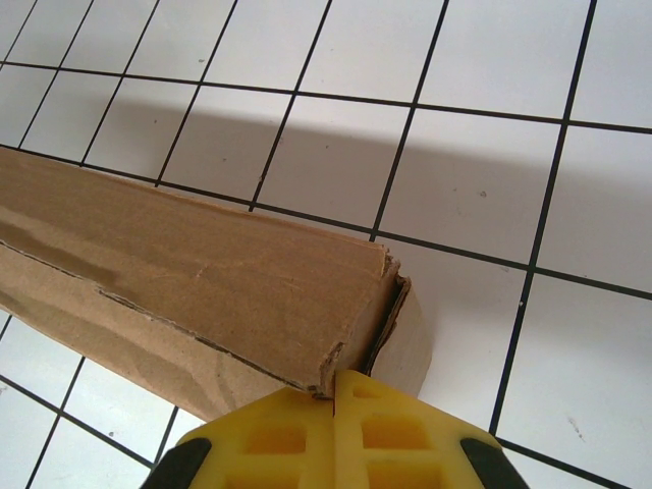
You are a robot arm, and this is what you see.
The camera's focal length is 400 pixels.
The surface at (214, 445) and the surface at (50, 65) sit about 53.6 cm from each other.
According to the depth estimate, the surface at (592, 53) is 26.3 cm from the camera.
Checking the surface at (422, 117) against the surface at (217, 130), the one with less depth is the surface at (422, 117).
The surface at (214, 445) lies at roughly 6.2 cm from the camera.
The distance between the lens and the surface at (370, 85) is 30.9 cm.
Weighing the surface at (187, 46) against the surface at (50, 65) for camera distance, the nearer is the surface at (187, 46).
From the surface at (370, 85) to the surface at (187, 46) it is 19.7 cm.
